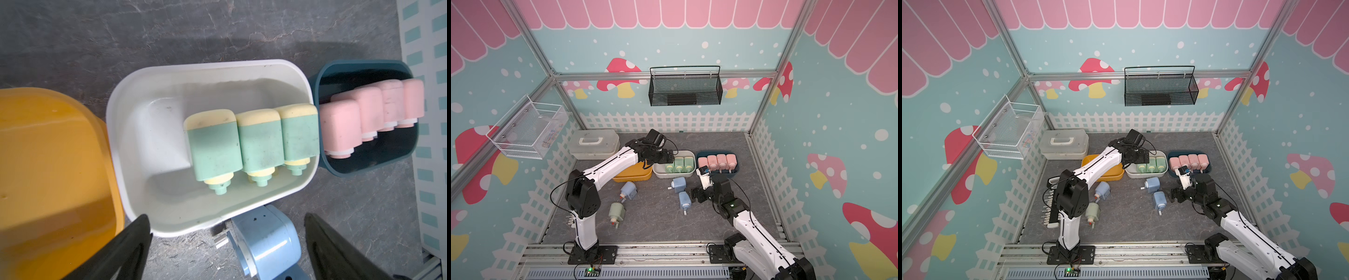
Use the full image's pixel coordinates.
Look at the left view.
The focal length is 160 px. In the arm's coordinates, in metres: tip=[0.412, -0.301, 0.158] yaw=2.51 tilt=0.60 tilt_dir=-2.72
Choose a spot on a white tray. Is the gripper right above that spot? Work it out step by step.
White tray: pixel (145, 101)
Spot straight below the gripper: (194, 177)
Offset right in the picture ≈ -0.064 m
Offset up in the picture ≈ 0.098 m
Picture right, in the arm's axes = (cos(yaw), sin(yaw)) = (cos(2.51), sin(2.51)) = (-0.807, 0.590)
Picture up, in the arm's axes = (-sin(yaw), cos(yaw)) = (-0.590, -0.807)
Move = offset right × picture right + offset up × picture up = -0.064 × (-0.807, 0.590) + 0.098 × (-0.590, -0.807) = (-0.006, -0.117) m
New position = tip + move = (0.412, -0.301) + (-0.006, -0.117) = (0.406, -0.418) m
Length of the move = √((-0.006)² + (-0.117)²) = 0.117 m
Lined up (within 0.02 m)? 0.117 ≥ 0.02, so no
